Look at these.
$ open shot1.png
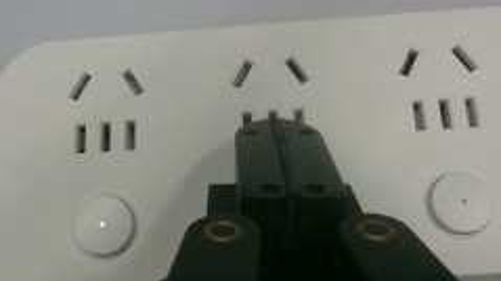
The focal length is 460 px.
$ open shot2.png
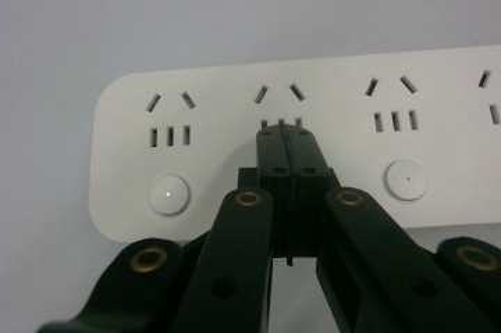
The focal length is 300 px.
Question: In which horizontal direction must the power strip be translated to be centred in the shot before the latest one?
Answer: left

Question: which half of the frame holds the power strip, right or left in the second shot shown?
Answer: right

